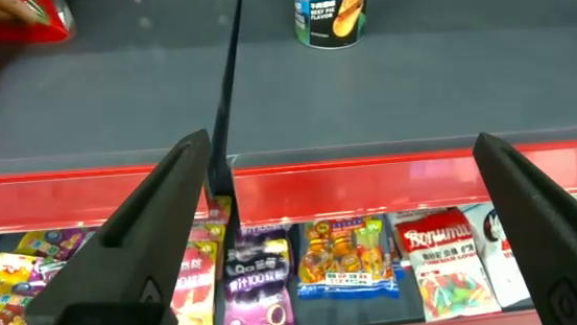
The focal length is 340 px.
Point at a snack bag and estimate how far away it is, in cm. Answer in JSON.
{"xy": [450, 276], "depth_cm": 56.0}
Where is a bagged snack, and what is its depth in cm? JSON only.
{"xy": [494, 250], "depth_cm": 57.9}
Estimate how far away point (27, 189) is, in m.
0.22
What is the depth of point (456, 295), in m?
0.55
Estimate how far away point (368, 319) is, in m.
0.54
